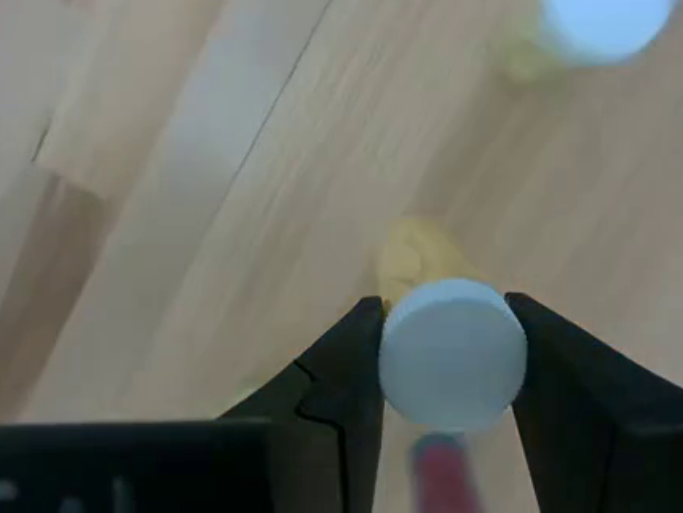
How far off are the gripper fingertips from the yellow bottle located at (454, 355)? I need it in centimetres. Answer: 2.2
